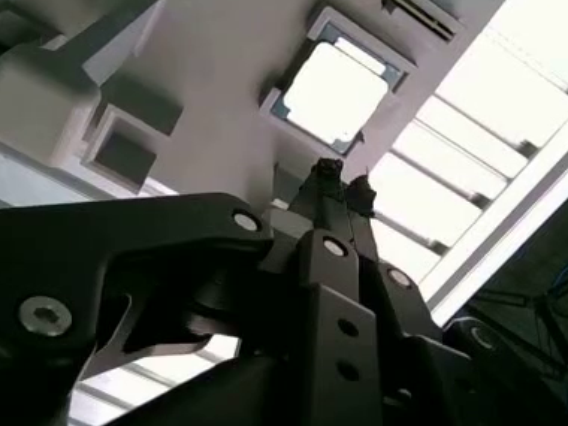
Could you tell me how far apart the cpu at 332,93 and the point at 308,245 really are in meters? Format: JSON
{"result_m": 0.20}
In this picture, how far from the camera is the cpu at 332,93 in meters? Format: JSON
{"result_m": 0.31}
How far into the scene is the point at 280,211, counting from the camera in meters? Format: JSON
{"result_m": 0.14}
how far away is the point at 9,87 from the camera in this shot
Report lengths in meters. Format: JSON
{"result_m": 0.18}
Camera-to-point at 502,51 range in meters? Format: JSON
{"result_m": 0.32}
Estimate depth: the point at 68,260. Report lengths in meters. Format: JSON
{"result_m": 0.08}
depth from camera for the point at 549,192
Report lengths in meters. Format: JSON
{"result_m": 0.35}
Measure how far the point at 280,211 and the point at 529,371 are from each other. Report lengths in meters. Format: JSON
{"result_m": 0.06}
